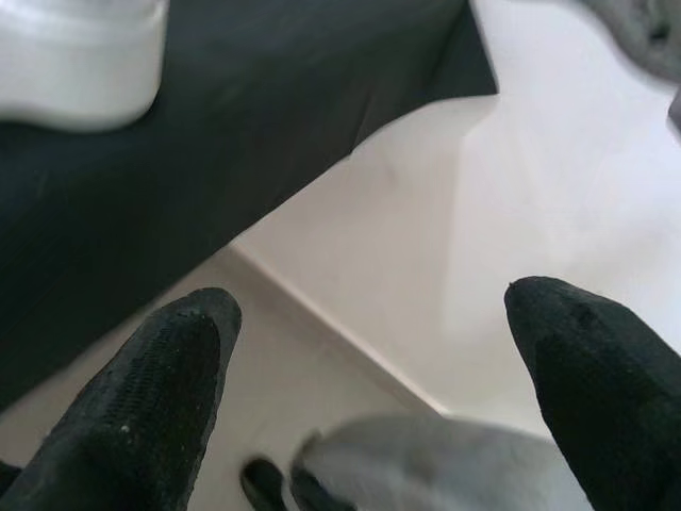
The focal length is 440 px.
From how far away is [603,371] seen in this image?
0.07 meters

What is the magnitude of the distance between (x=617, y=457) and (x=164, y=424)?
6.9 cm

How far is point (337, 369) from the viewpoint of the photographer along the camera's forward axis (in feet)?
3.09

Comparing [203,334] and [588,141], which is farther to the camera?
[588,141]

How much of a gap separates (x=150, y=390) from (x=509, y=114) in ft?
1.78

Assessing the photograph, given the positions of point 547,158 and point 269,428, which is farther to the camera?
point 269,428

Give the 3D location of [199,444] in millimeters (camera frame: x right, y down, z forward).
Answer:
(-26, 34, 77)

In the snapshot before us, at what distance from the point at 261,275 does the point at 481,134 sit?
59.4cm

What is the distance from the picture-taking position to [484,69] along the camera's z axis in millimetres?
469

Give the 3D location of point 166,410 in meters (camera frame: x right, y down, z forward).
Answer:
(-0.027, 0.024, 0.065)

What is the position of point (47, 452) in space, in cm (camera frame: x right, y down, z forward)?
(-3.9, 2.6, 5.8)

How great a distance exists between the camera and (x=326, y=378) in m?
0.92

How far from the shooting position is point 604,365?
0.07m

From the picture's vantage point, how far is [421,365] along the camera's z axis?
0.89 meters

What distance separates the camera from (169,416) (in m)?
0.07

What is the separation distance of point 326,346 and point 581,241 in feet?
1.88

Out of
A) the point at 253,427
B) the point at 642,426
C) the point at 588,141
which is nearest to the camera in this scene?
the point at 642,426

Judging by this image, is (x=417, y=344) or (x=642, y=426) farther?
(x=417, y=344)

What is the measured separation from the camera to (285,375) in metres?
0.89

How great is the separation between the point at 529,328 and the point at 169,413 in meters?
0.07

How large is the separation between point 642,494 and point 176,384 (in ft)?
0.24

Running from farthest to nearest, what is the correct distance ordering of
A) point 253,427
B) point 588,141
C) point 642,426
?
1. point 253,427
2. point 588,141
3. point 642,426

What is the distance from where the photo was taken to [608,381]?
68mm
